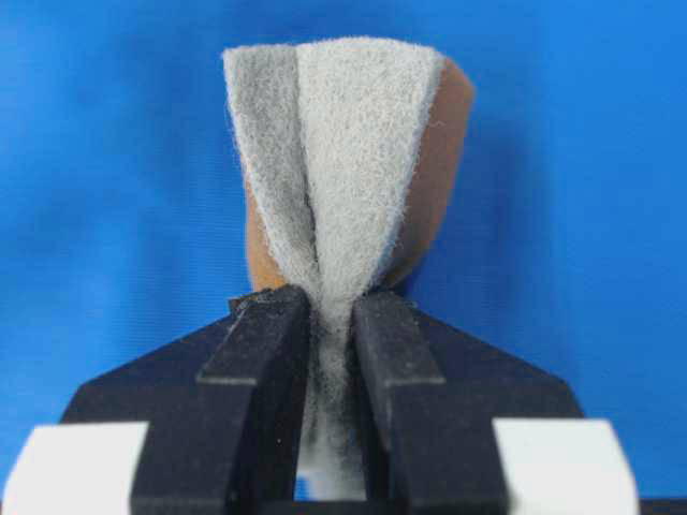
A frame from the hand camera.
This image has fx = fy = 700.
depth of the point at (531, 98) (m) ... 0.190
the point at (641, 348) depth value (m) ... 0.177
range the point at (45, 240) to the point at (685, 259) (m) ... 0.172
